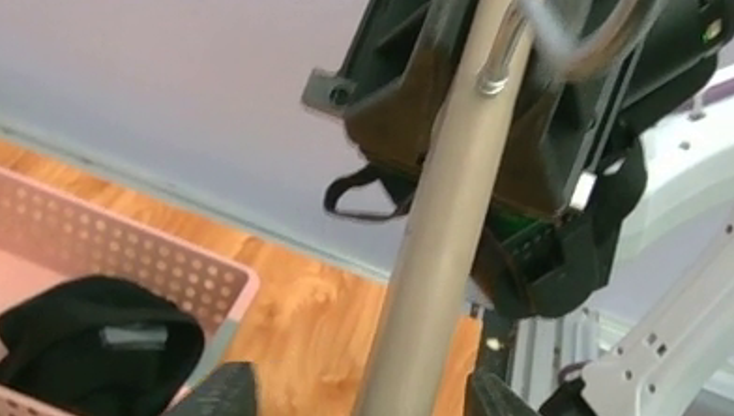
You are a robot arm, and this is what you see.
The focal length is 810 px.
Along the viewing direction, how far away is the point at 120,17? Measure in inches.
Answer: 34 inches
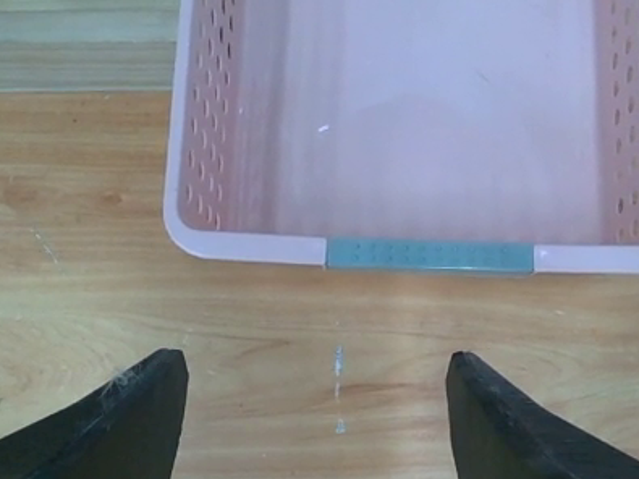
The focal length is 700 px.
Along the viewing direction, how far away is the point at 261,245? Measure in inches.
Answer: 11 inches
